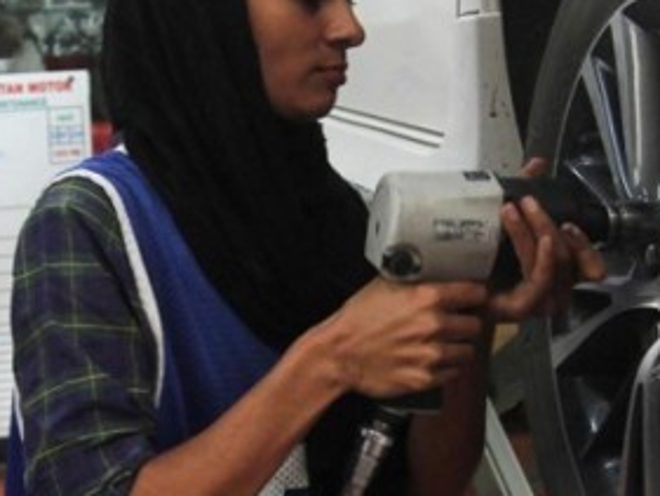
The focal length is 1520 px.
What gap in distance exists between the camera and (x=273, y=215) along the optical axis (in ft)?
4.39

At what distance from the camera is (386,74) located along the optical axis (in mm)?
2358

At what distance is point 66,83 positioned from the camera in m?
5.09

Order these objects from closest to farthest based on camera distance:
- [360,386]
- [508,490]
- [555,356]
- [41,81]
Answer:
1. [360,386]
2. [555,356]
3. [508,490]
4. [41,81]

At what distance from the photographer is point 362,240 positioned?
1441 millimetres

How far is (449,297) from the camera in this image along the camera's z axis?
1.23 meters

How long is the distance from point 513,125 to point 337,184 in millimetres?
622

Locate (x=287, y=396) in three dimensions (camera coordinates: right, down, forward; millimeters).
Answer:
(-34, 119, 1221)

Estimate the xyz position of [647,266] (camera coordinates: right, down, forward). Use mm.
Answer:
(329, 20, 1607)

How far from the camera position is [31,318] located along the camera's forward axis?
1.29 m

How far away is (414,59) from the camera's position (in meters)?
2.22

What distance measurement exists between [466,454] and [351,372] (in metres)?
0.30

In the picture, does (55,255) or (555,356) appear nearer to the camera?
(55,255)

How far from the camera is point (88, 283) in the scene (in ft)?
4.17

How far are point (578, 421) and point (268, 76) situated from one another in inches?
26.7

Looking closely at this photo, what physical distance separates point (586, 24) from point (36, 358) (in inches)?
29.0

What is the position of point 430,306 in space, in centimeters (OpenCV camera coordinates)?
(8, 5, 122)

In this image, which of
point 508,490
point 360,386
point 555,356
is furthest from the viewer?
point 508,490

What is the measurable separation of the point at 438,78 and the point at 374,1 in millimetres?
283

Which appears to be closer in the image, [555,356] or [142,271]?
[142,271]

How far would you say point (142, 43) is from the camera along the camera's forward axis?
1344 millimetres

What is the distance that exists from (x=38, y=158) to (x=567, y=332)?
11.5 feet

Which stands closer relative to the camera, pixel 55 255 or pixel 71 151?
pixel 55 255
